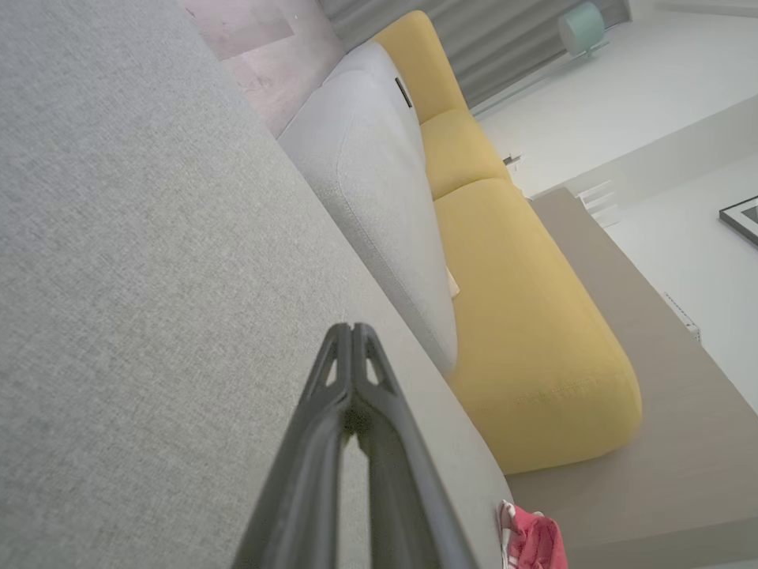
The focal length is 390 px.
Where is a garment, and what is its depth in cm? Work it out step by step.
Pixel: (535, 540)
Opposite edges: (499, 534), (560, 534)
Size in pixels = 560 − 499 = 61 px
True size ≈ 7.2 cm
Depth = focal length × true size / size in pixels = 390 × 7.2 / 61 = 46.0 cm
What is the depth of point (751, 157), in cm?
166.4
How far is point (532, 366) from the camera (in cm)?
85.5
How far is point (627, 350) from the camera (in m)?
1.09
